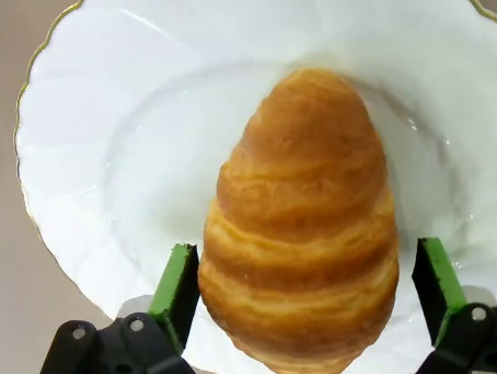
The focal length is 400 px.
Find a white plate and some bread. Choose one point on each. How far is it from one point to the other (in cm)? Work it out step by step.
White plate: at (151, 74), depth ≈ 11.4 cm
Bread: at (300, 265), depth ≈ 10.4 cm
Gap in the image plane ≈ 7.1 cm
Depth gap = 11.4 - 10.4 = 1.0 cm
Total distance = sqrt(gap in the image plane^2 + depth gap^2) = sqrt(7.1^2 + 1.0^2) = 7.2 cm
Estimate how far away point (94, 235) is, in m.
0.16
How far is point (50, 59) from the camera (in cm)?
11.1
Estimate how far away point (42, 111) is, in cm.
12.3
